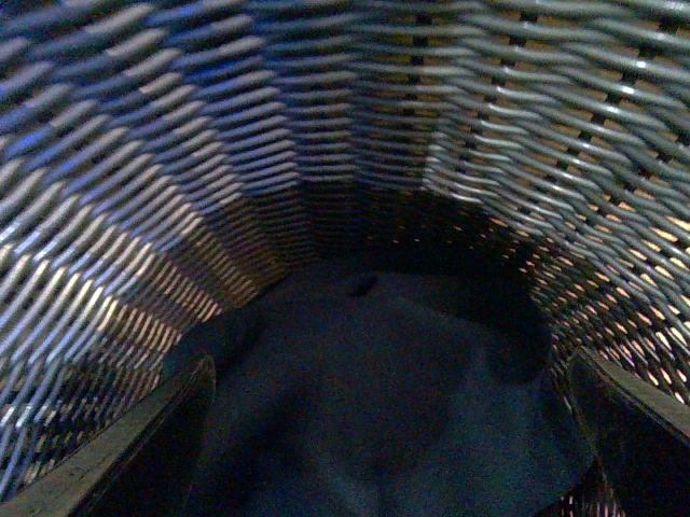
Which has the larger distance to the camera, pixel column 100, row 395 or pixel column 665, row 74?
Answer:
Pixel column 100, row 395.
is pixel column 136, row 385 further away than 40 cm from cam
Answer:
Nope.
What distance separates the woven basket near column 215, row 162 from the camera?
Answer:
Around 18.6 cm.
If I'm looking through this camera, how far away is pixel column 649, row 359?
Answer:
Around 22.0 cm.
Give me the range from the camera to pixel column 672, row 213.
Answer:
Around 16.5 cm.
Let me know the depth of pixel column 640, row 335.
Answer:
Around 21.8 cm.
